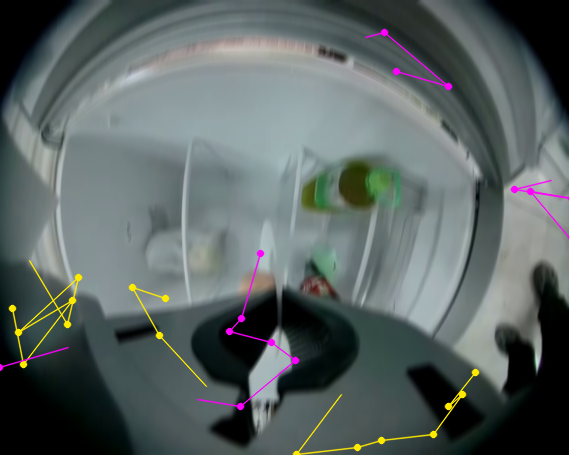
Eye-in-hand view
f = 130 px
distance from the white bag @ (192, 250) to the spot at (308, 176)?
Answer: 15.3 inches
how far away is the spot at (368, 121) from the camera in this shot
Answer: 4.6 inches
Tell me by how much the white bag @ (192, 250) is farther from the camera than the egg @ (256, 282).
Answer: 8.1 inches
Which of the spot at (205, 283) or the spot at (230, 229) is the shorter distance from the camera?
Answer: The spot at (205, 283)
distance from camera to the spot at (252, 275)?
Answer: 5.4 inches
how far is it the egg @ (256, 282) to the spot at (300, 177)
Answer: 7.1 inches
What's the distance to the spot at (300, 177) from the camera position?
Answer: 8.9 inches
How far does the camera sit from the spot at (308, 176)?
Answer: 13.9 inches
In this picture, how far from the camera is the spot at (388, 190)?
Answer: 7.8 inches
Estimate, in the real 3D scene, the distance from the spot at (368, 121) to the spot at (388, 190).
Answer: 5.2 inches
